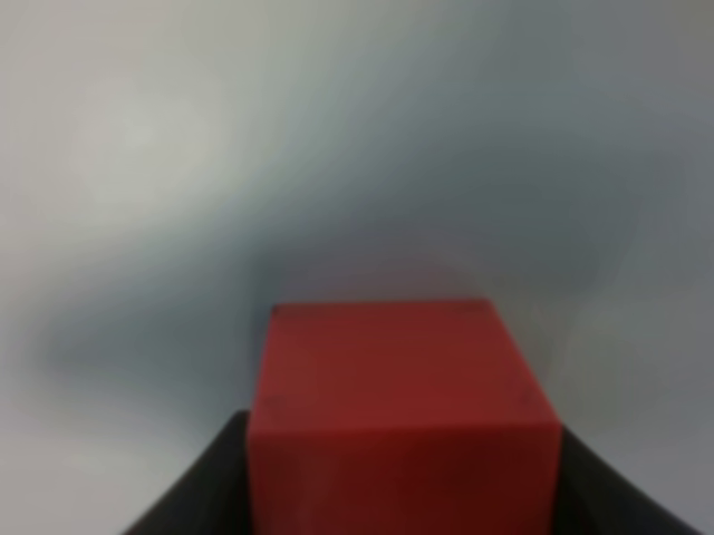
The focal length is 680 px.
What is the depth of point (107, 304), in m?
0.13
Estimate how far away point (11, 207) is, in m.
0.12
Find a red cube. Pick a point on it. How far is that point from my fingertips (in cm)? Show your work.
Where the fingertips would meet: pixel (373, 437), depth ≈ 12.0 cm
Red cube: pixel (402, 414), depth ≈ 10.5 cm
Ahead = object depth - fingertip depth = 10.5 - 12.0 = -1.5 cm
Right of the fingertips ≈ 0.4 cm
Down from the fingertips ≈ -0.7 cm
Distance = √(ahead² + right² + down²) = √((-1.5)² + 0.4² + (-0.7)²) = 1.7 cm
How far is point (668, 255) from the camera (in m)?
0.14
